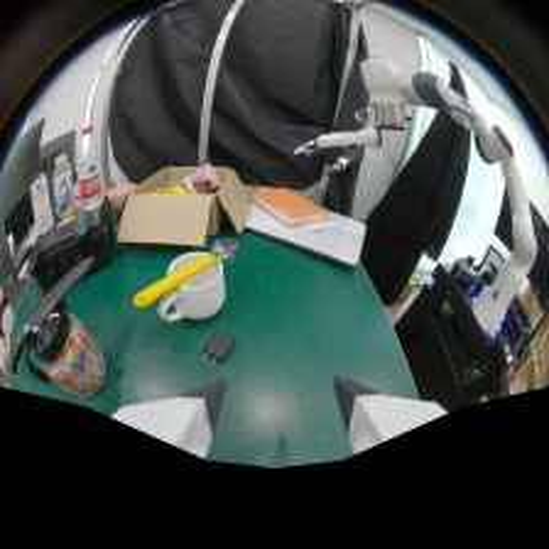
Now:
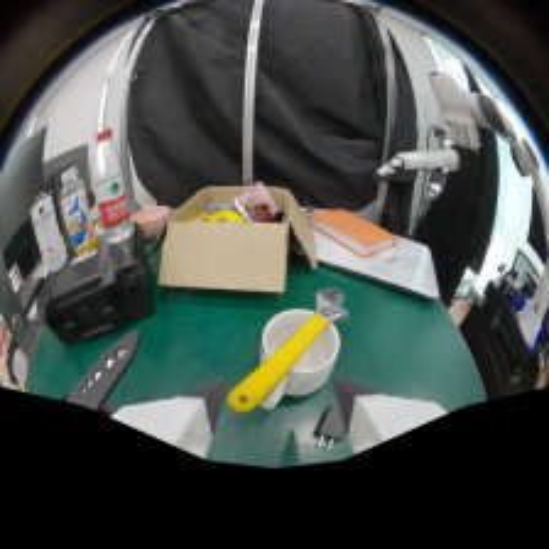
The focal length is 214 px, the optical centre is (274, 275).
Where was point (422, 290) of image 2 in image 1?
[340, 256]
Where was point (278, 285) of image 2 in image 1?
[199, 240]
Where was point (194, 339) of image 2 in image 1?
[136, 280]
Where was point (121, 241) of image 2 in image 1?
[93, 209]
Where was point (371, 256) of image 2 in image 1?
[297, 226]
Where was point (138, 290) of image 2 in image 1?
[101, 243]
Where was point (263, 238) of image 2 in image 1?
[193, 205]
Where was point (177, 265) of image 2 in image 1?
[131, 226]
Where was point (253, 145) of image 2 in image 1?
[209, 132]
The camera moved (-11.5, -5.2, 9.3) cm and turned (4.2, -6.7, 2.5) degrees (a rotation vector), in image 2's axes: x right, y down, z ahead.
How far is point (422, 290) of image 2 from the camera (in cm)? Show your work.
Same point in image 1: (340, 256)
Lens distortion: too large to triangulate
Estimated depth ≈ 39.4 cm
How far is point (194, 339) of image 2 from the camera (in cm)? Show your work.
Same point in image 1: (136, 280)
Lens distortion: too large to triangulate
Estimated depth ≈ 32.0 cm
